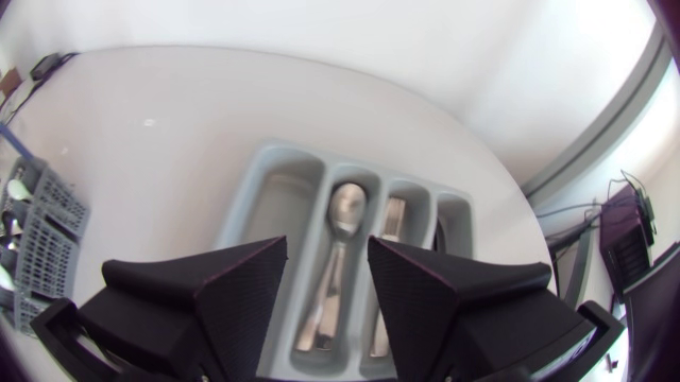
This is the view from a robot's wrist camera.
Pixel <403, 310> or the organizer at pixel <272, 207>: which one is nearer the camera?
pixel <403, 310>

Pixel <210, 200> or pixel <162, 52>: which one is nearer the camera?
pixel <210, 200>

Pixel <465, 268> or pixel <141, 159>: which one is nearer the camera?
pixel <465, 268>

Is pixel <469, 241> less than 50 cm away from where the picture was taken?
yes

